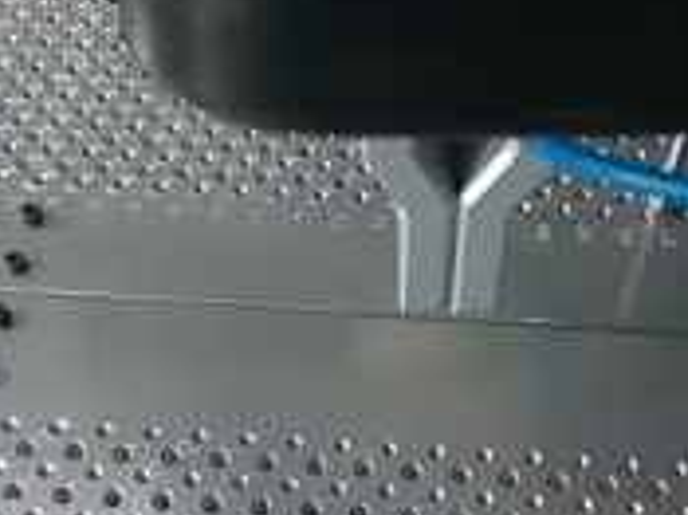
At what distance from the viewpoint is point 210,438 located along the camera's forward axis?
50.2 cm

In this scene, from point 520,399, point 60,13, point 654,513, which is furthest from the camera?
point 60,13

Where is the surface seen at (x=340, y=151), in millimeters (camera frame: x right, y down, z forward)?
(-2, -54, 610)

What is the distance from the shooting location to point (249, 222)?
578mm

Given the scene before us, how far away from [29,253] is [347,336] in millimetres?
157

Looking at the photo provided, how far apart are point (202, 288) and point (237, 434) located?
0.08 meters

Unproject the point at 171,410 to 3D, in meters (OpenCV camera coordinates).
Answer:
(-0.074, 0.065, 0.510)

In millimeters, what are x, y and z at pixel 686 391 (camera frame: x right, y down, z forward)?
(149, 58, 520)

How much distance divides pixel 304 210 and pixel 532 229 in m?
0.11

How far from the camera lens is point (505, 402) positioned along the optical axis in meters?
0.52

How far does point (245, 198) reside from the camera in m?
0.59

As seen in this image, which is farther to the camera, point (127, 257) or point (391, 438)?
point (127, 257)

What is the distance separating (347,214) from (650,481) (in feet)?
0.62

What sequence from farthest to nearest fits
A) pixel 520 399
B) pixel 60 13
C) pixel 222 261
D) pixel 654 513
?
1. pixel 60 13
2. pixel 222 261
3. pixel 520 399
4. pixel 654 513

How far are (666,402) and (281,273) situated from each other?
0.599ft

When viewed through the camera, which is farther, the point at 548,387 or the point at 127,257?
the point at 127,257

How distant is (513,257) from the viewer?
0.56 metres

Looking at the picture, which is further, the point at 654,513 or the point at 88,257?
the point at 88,257

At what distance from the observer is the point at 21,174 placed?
0.60 metres

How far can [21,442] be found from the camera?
0.50 metres

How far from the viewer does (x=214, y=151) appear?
0.61m

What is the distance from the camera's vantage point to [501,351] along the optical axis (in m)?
0.53

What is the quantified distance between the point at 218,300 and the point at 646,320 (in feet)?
0.64
